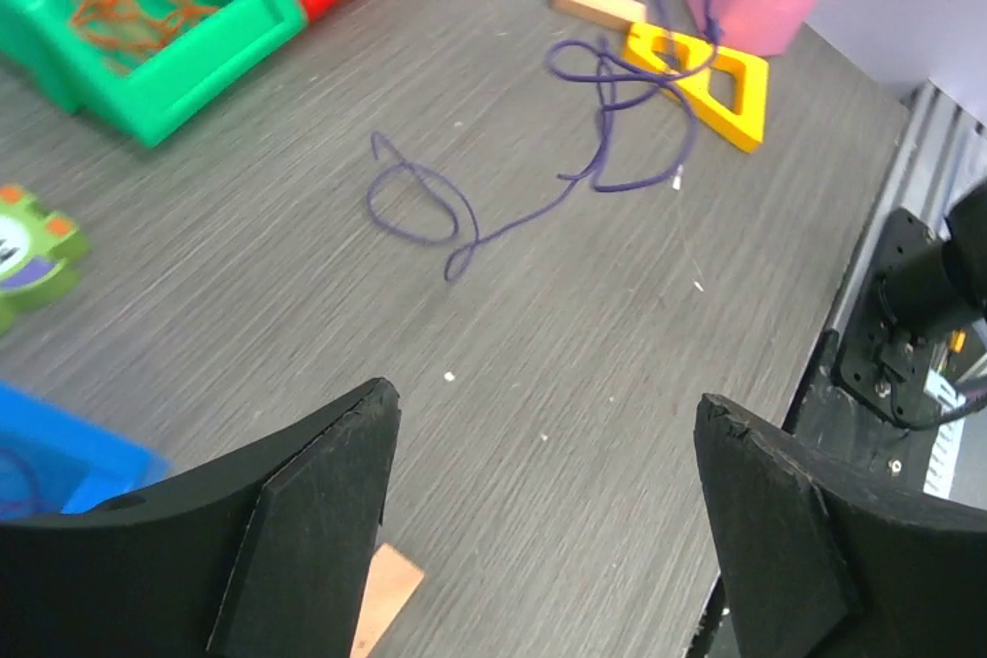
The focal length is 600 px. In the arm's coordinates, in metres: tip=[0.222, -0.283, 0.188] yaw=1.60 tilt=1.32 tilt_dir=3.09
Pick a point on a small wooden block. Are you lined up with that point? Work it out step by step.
Small wooden block: pixel (389, 592)
Where the gripper would land if lowered straight down: (436, 505)
Error right in the image ≈ -0.020 m
Error up in the image ≈ -0.041 m
Image right, in the arm's axes = (cos(yaw), sin(yaw)) = (cos(1.60), sin(1.60)) = (-0.029, 1.000)
Image up, in the arm's axes = (-sin(yaw), cos(yaw)) = (-1.000, -0.029)
Move = error right × image right + error up × image up = -0.020 × (-0.029, 1.000) + (-0.041) × (-1.000, -0.029) = (0.042, -0.019) m
Goal = tip + move = (0.222, -0.283) + (0.042, -0.019) = (0.264, -0.302) m
Length of the move = √(0.042² + (-0.019)²) = 0.046 m
Lined up (within 0.02 m)? 0.046 ≥ 0.02, so no
